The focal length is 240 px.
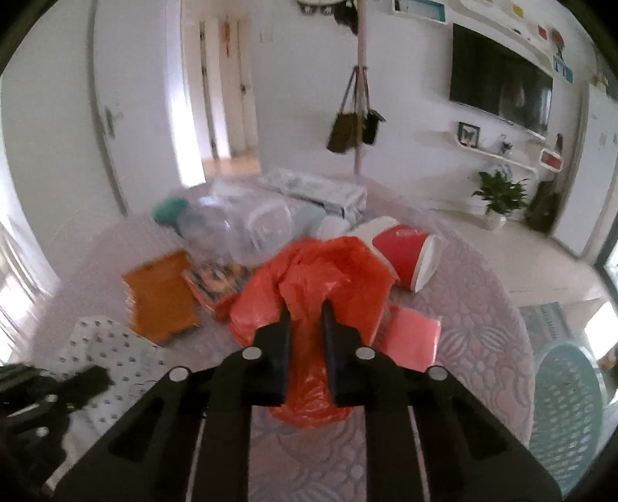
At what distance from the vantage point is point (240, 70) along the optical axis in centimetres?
228.7

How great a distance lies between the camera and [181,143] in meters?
1.718

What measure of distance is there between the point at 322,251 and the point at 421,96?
1.645 meters

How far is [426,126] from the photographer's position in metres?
1.317

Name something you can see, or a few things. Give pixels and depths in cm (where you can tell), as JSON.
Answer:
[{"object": "pale blue basket", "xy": [564, 390]}, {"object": "bag", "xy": [321, 267], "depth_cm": 12.6}, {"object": "tipped red paper cup", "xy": [405, 251], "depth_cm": 16.7}, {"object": "pink packet", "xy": [413, 335], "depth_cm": 13.5}]

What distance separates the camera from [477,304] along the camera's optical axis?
165 mm

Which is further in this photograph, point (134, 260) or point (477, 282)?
point (134, 260)

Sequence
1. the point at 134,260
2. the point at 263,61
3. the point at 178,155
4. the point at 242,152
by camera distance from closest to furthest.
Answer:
the point at 134,260 → the point at 263,61 → the point at 178,155 → the point at 242,152

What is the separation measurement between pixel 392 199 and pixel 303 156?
1.427 metres

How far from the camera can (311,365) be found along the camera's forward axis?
0.307ft

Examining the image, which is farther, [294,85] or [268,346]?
[294,85]

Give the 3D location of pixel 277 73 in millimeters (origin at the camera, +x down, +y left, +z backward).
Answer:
(-1155, 203, -1215)

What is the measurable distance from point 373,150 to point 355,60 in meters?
0.644

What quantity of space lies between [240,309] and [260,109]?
1.637m

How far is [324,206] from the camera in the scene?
8.81 inches

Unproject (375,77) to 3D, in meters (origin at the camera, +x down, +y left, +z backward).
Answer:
(-1.101, -0.422, -1.166)

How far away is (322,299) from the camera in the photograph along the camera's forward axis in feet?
0.372

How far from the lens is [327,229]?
0.198 m
